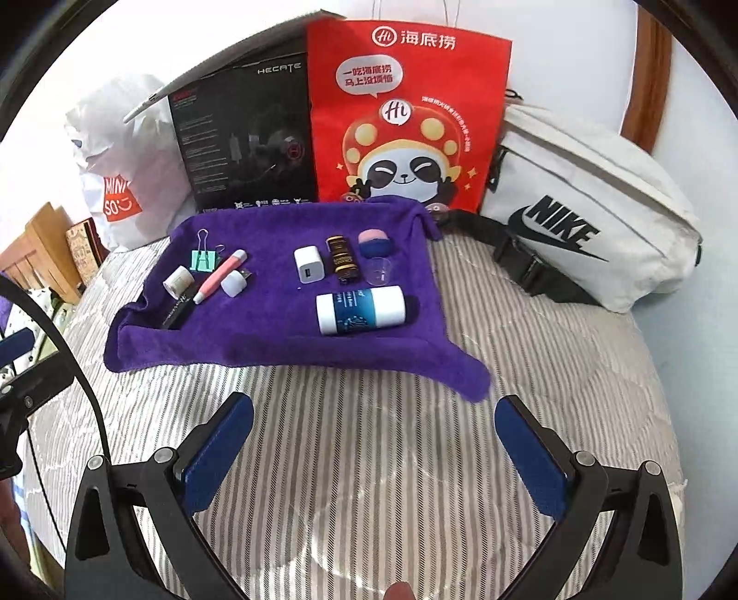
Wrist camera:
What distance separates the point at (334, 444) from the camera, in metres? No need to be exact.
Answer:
roughly 0.20 m
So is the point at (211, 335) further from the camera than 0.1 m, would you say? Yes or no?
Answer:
yes
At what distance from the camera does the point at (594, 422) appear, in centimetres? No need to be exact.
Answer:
roughly 20 cm
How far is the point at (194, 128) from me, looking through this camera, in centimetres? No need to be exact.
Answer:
roughly 27 cm
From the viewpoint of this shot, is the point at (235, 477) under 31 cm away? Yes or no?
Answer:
yes
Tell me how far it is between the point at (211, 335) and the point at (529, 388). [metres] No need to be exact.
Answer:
roughly 0.29 m
